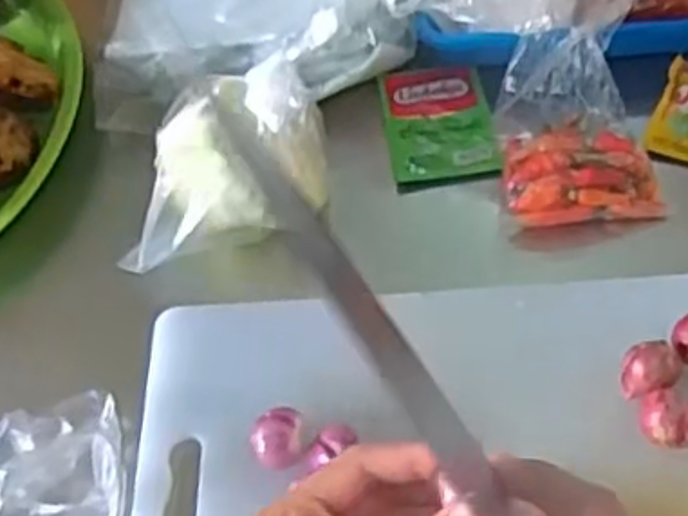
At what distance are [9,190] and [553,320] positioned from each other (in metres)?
0.316

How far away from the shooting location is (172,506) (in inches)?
19.86

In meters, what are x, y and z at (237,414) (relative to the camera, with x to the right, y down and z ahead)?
(-0.053, 0.078, 0.526)

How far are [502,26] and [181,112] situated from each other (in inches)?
7.69

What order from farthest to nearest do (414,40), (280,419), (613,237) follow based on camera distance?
(414,40)
(613,237)
(280,419)

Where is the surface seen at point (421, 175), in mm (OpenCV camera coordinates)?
(47, -49, 615)

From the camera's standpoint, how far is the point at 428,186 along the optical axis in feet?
2.000

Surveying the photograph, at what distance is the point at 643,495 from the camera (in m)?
0.461

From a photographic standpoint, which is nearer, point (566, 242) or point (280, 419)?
point (280, 419)

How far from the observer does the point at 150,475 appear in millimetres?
510

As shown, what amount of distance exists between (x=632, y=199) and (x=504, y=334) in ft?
0.385

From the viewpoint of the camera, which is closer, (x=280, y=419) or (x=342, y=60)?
(x=280, y=419)

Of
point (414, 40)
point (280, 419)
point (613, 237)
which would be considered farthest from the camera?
point (414, 40)

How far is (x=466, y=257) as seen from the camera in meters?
0.585

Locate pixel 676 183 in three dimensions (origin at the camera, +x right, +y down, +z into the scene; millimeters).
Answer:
(199, -45, 599)

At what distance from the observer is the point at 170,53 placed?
2.064 feet

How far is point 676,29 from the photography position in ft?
2.059

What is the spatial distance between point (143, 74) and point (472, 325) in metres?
0.255

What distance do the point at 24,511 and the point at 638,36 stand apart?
437 mm

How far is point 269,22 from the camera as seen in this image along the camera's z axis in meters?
0.630

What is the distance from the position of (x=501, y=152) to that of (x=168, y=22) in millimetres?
220

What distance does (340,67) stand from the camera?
62.3cm

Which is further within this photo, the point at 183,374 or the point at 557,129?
the point at 557,129
